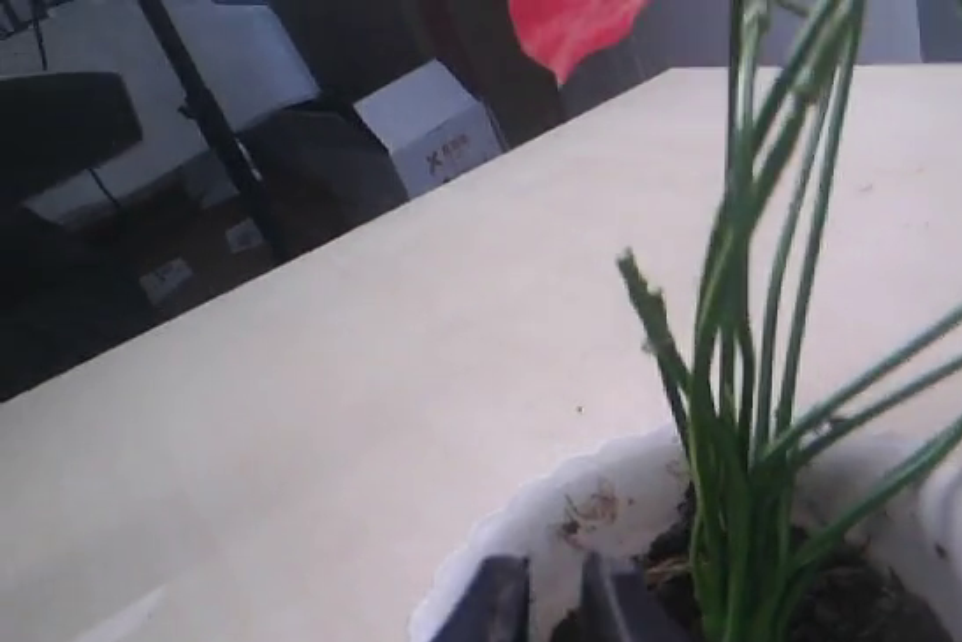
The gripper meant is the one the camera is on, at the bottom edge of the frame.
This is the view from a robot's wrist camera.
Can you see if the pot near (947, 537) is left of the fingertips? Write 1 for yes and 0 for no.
0

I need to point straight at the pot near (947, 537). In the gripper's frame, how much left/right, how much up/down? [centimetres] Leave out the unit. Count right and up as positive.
[8.2, -2.2]

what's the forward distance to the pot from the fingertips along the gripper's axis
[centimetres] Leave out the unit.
5.7

